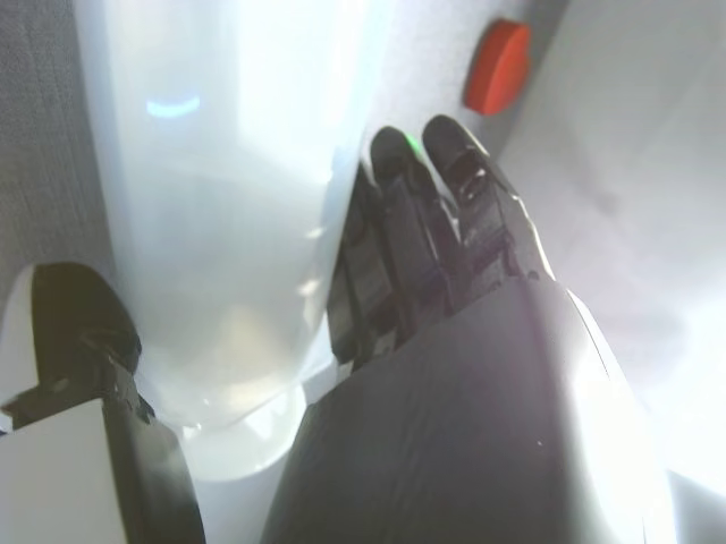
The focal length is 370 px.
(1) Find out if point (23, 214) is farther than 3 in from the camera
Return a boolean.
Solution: True
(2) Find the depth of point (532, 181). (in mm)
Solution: Somewhere near 341 mm.
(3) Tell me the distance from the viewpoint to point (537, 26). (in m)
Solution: That's 0.274 m.
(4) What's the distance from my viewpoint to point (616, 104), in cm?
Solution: Roughly 29.5 cm.
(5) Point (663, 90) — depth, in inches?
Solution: 10.9 in from the camera.
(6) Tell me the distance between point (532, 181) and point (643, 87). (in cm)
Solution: It's about 10.5 cm.
